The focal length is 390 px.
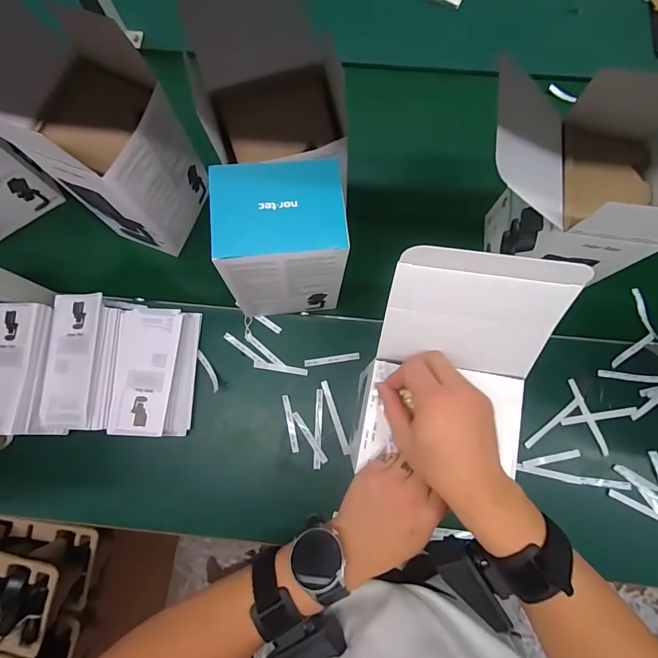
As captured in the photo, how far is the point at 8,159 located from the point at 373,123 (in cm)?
62.2

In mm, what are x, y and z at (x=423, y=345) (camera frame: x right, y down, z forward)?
(91, 16, 373)

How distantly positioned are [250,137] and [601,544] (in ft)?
2.417

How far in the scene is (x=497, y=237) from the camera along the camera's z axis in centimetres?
60.8

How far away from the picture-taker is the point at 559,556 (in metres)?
0.279

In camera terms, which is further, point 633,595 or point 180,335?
point 633,595

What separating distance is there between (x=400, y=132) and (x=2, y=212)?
727mm

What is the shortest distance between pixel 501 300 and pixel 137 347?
1.655 ft

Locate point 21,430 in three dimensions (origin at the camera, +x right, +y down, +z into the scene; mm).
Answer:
(-418, 138, 525)

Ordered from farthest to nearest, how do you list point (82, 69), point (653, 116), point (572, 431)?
point (572, 431), point (82, 69), point (653, 116)

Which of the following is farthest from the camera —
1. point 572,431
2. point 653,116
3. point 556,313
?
point 572,431

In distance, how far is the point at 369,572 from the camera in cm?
32.8

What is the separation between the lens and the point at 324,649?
32.2 centimetres

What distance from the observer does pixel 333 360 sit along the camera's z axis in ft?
2.027

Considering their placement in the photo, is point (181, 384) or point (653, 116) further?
point (181, 384)

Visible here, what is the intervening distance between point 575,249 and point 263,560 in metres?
0.469

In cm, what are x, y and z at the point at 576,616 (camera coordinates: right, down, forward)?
(18.4, 21.4, 28.7)

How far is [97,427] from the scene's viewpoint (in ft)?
1.819

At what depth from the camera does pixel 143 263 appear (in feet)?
2.904

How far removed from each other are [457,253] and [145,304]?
545 millimetres

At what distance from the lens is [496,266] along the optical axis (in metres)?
0.307

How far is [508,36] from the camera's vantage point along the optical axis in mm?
760
